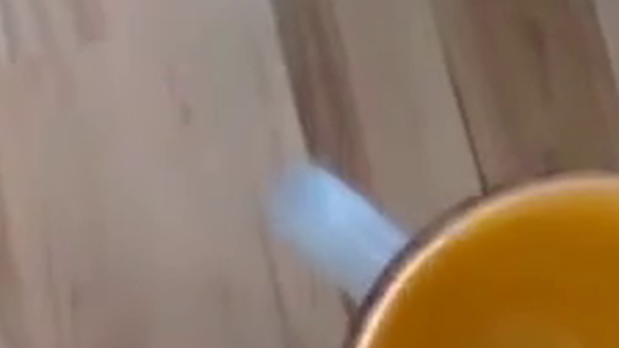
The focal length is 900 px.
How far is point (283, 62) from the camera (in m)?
0.256
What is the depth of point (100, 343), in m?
0.254
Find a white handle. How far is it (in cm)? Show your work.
Pixel: (330, 225)
Endpoints: (306, 259), (358, 194)
Apparent size = sqrt((358 - 306)^2 + (259 - 194)^2) = 83 px
Physical size: about 2.3 cm
Distance from the camera = focal length * physical size / apparent size = 900 * 2.3 / 83 = 24.9 cm
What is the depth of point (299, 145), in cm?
25.4
